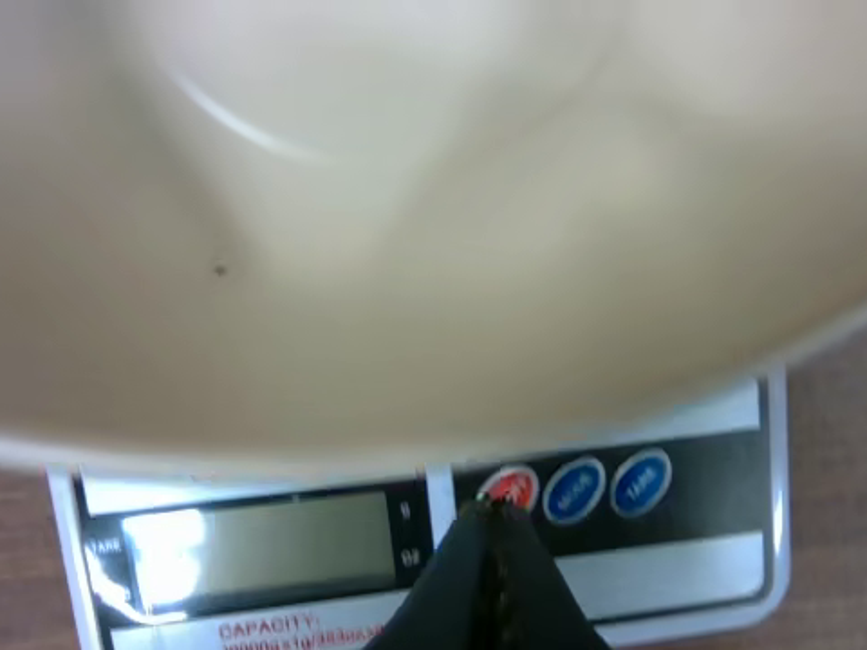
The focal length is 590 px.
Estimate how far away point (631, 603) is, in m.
0.13
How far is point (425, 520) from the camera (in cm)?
12.2
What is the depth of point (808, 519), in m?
0.15
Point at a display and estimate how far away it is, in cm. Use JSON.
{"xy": [259, 538], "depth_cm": 11.8}
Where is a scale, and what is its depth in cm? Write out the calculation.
Pixel: (719, 562)
Edge pixels: (70, 595), (786, 497)
Size in pixels = √((786 − 70)² + (595 − 497)²) = 723 px
Actual size ≈ 15.1 cm
Distance = focal length × actual size ÷ size in pixels = 590 × 15.1 ÷ 723 = 12.3 cm
